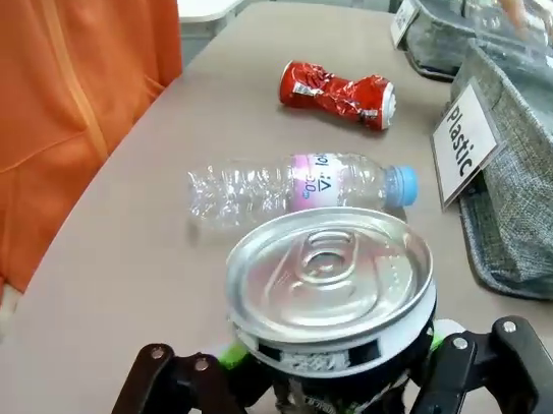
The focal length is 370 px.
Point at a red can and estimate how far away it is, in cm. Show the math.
Position in the image: (366, 102)
Edge pixels: (282, 76), (395, 108)
Span in the image = √((395 − 282)² + (108 − 76)²) = 117 px
Real span ≈ 12.8 cm
Distance from the camera = focal length × real span / span in the image = 370 × 12.8 / 117 = 40.5 cm
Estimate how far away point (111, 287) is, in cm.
23.0
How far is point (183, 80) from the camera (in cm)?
45.4
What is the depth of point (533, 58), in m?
0.385
